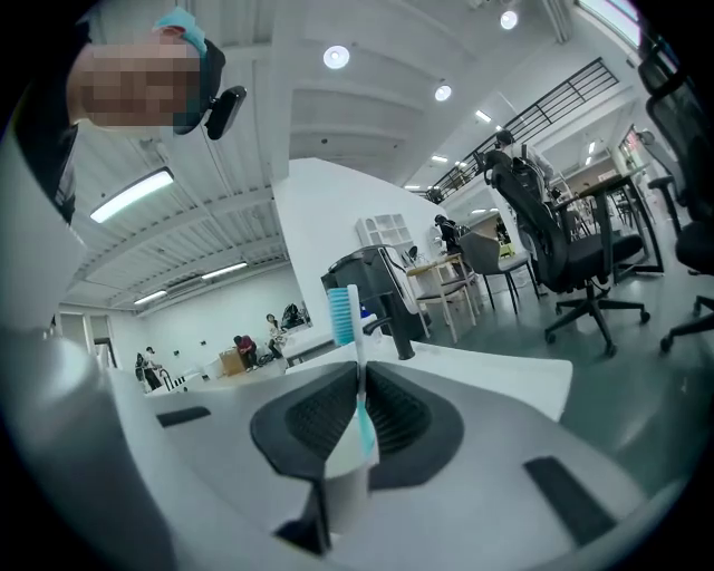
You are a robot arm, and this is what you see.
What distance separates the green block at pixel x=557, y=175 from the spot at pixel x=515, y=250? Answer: not visible
Point to the toothbrush. Answer: x=343, y=317
